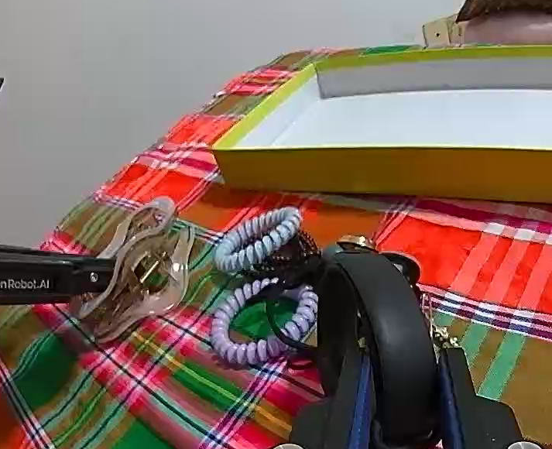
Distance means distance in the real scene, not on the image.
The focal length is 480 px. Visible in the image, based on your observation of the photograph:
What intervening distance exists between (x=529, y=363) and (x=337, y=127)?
0.245m

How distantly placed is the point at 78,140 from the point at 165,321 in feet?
2.794

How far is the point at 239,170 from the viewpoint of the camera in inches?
12.46

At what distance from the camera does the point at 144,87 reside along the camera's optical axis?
3.271 feet

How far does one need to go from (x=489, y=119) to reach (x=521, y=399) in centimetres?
20.8

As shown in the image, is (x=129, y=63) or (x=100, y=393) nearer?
(x=100, y=393)

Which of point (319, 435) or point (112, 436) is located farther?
point (112, 436)

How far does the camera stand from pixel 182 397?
204 mm

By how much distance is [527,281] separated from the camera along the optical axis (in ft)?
0.586

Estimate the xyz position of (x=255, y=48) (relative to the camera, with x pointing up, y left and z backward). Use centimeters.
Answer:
(40.8, 6.2, -106.6)

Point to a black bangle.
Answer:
[395,335]

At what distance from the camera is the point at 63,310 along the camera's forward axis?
296mm

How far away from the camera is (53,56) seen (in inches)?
34.60

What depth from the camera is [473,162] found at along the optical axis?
0.217m

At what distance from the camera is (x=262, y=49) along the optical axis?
107.4cm

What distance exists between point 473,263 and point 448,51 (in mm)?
209

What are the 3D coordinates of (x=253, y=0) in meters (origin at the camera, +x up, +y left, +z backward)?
(0.508, 0.075, -1.012)

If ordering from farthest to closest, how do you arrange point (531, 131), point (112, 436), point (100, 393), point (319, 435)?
point (531, 131), point (100, 393), point (112, 436), point (319, 435)
